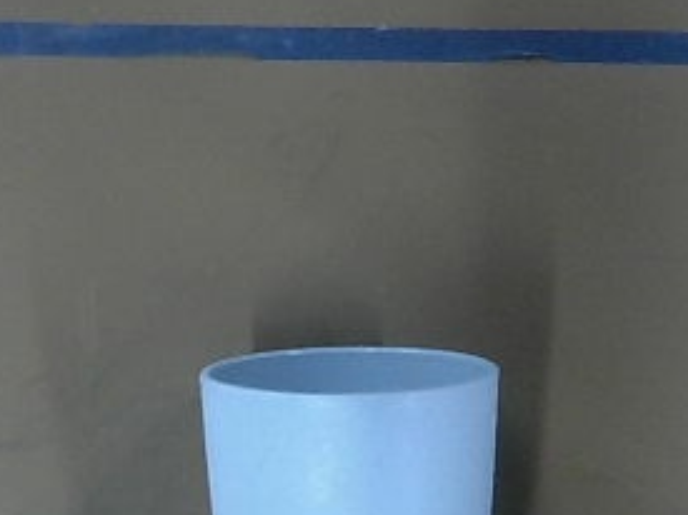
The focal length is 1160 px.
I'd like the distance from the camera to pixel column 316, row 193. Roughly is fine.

About 35 centimetres.

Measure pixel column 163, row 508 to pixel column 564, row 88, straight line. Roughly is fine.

About 17 centimetres.

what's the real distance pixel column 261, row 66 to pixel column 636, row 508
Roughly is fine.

About 18 centimetres.

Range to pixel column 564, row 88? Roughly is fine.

About 36 centimetres.

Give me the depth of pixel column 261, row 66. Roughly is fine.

About 35 centimetres.

